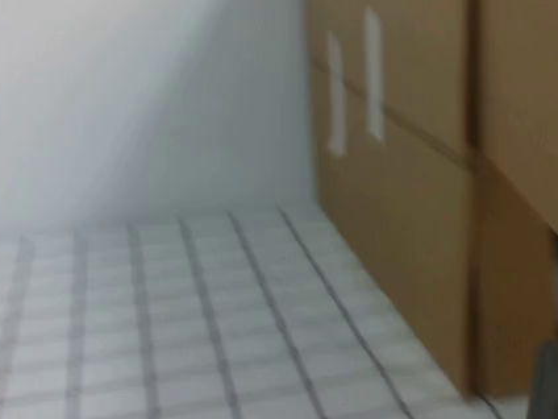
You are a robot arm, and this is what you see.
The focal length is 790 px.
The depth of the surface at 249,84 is 72 cm.
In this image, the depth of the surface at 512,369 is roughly 45 cm.
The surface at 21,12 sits 66 cm from the camera.
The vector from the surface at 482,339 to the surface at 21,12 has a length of 46 cm.
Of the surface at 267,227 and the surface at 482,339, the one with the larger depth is the surface at 267,227.
